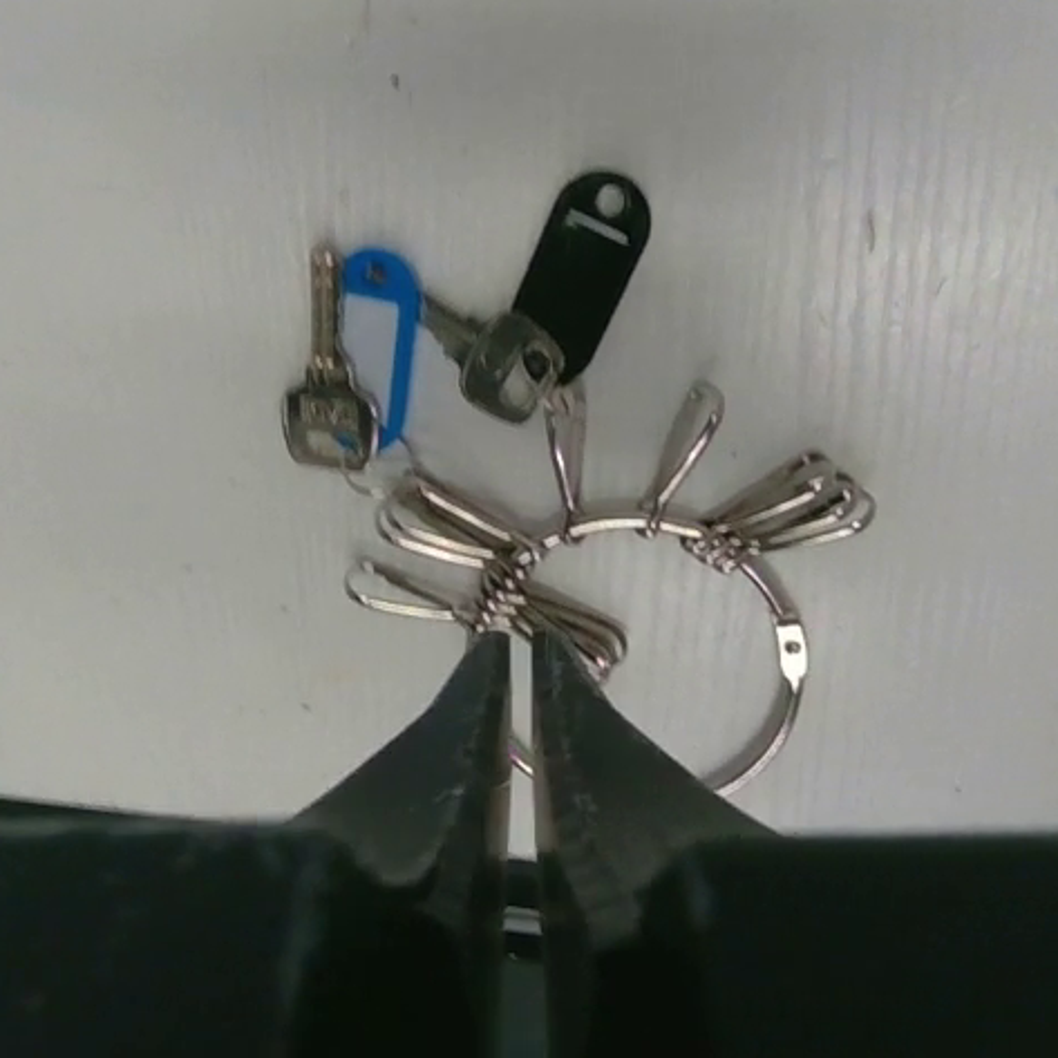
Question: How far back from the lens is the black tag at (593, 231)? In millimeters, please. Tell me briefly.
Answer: The distance between the lens and the black tag at (593, 231) is 210 mm.

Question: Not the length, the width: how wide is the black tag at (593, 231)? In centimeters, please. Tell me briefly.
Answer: Side to side, the width of the black tag at (593, 231) is about 2.1 cm.

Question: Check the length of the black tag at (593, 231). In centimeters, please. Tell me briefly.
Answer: The maximum extent of the black tag at (593, 231) is roughly 3.7 cm.

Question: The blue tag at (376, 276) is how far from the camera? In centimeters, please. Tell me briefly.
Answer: The distance between the lens and the blue tag at (376, 276) is 22.3 cm.

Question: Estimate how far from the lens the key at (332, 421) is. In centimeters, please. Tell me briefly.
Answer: Relative to the camera, the key at (332, 421) sits at a depth of 23.5 cm.

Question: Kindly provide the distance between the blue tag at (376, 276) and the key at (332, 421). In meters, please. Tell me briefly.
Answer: Between the blue tag at (376, 276) and the key at (332, 421), the distance is 0.037 m.

